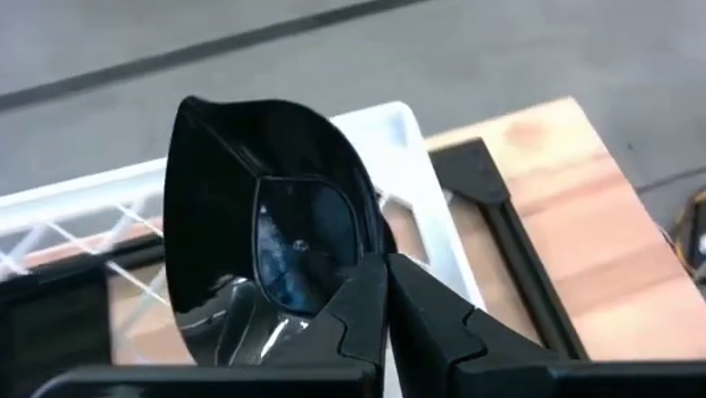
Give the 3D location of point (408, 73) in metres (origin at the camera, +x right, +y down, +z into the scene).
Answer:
(0.195, -0.438, 1.521)

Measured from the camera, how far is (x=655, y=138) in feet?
4.443

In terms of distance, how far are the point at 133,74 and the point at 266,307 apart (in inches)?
67.33

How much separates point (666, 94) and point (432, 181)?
1.610 metres

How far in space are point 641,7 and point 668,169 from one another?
2.296ft

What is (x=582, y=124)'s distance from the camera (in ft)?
1.312

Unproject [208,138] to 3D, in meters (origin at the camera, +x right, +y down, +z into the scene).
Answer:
(-0.054, -0.022, 0.162)

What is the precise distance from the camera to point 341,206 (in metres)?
0.142

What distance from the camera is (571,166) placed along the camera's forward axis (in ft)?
1.233

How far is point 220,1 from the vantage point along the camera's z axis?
1739 millimetres

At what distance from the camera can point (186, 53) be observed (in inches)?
63.87

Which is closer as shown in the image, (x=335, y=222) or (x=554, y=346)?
(x=335, y=222)

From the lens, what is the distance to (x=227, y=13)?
170.6cm

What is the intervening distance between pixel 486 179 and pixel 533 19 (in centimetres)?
151.3

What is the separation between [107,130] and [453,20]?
1.302 m

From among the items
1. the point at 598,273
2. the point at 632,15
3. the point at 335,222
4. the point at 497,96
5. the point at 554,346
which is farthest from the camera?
the point at 632,15

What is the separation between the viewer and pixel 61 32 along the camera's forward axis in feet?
5.574

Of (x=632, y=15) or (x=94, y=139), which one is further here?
(x=632, y=15)

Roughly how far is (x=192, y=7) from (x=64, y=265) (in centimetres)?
180.3

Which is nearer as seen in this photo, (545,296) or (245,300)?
(245,300)

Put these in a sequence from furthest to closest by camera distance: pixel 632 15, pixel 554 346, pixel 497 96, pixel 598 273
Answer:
pixel 632 15 > pixel 497 96 > pixel 598 273 > pixel 554 346

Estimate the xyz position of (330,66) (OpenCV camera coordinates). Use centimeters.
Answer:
(-8.1, -47.1, 155.4)

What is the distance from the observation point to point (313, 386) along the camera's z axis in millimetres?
34
